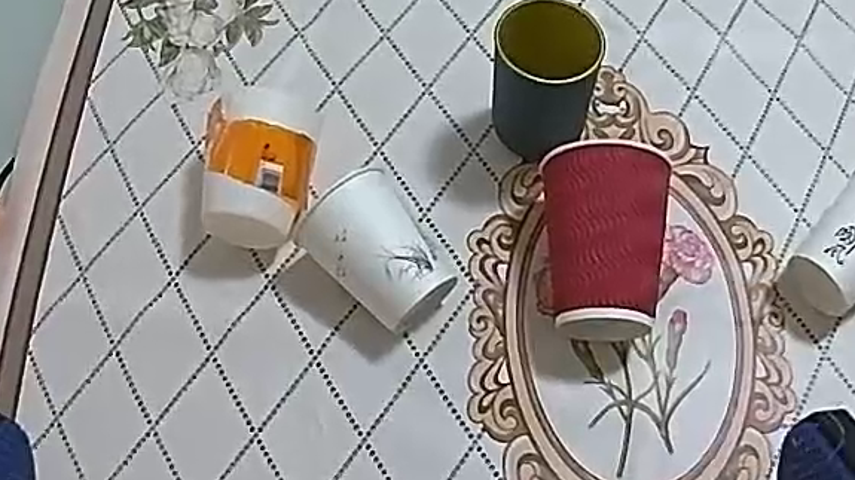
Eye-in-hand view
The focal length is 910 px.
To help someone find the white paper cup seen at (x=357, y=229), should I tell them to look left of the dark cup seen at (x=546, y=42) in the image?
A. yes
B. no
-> A
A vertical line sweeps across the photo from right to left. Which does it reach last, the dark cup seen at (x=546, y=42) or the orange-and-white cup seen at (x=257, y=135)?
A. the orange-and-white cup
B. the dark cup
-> A
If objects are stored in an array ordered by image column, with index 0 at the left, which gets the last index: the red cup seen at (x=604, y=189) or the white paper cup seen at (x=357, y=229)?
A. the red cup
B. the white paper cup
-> A
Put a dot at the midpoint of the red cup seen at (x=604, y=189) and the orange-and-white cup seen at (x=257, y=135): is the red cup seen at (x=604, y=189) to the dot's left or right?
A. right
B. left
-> A
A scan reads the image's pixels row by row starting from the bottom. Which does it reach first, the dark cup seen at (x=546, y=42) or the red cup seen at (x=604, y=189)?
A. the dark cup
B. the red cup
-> B
